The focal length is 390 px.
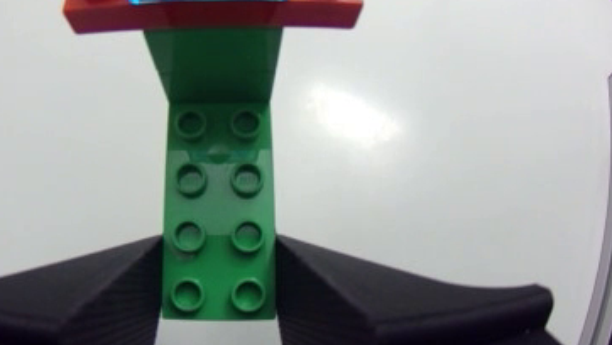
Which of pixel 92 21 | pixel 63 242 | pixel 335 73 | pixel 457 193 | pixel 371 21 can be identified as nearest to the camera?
pixel 92 21

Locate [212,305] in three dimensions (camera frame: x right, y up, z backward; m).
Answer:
(-0.023, -0.035, -0.095)

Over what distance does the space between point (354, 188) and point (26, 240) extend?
0.793ft

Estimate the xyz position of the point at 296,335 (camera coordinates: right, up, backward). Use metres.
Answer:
(-0.001, -0.036, -0.080)

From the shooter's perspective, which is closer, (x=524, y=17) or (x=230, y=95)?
(x=230, y=95)

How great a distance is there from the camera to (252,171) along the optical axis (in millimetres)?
106

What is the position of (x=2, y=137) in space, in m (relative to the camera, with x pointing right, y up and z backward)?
(-0.252, 0.025, -0.248)

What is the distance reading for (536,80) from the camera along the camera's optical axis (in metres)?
0.35

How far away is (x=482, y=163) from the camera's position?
0.30 m

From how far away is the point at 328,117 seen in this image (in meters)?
0.29

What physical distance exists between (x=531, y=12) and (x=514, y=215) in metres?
0.28

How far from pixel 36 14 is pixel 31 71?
87mm

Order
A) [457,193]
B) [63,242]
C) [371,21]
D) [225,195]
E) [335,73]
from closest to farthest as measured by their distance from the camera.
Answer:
[225,195], [63,242], [457,193], [335,73], [371,21]

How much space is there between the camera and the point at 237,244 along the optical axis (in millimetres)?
98

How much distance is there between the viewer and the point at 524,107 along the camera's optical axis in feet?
1.08

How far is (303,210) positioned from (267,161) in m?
0.16

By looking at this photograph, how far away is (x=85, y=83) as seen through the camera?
279 millimetres

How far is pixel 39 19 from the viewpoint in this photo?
0.30 meters

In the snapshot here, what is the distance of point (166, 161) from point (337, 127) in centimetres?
20.3

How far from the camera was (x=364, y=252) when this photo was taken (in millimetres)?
255

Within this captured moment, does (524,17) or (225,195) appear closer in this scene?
(225,195)

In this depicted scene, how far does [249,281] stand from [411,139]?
0.749 feet

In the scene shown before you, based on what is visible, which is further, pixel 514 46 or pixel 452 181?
pixel 514 46
